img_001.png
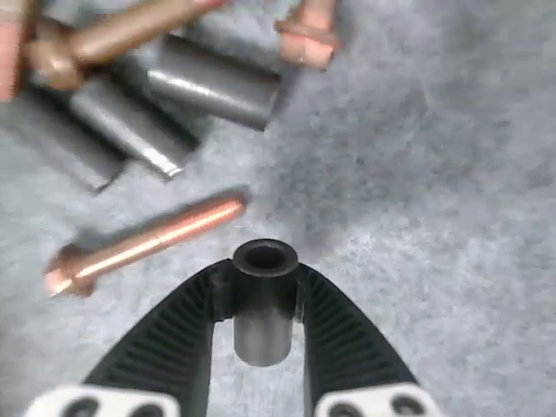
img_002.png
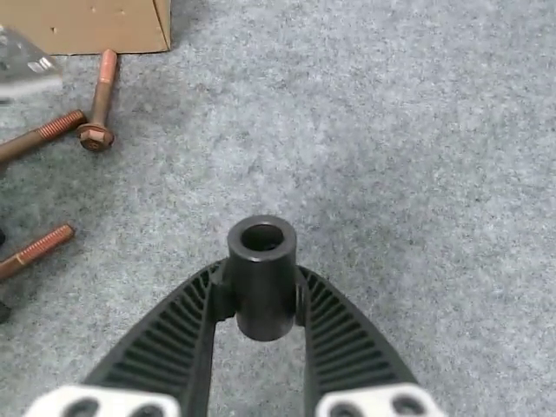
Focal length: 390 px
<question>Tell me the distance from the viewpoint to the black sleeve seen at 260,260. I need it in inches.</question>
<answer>4.3 inches</answer>
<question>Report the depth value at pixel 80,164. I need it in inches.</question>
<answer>9.6 inches</answer>
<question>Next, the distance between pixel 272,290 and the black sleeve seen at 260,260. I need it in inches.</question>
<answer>0.5 inches</answer>
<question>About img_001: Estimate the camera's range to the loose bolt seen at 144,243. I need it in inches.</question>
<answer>5.5 inches</answer>
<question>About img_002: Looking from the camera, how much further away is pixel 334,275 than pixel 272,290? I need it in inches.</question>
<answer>4.6 inches</answer>
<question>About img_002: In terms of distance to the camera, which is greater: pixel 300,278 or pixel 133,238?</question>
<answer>pixel 133,238</answer>
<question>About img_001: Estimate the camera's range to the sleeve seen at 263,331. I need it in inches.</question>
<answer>4.7 inches</answer>
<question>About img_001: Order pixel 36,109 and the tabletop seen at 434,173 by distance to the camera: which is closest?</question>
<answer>pixel 36,109</answer>
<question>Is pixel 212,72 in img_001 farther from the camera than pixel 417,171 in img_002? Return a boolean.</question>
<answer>false</answer>
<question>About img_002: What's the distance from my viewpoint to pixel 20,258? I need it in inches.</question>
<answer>8.4 inches</answer>
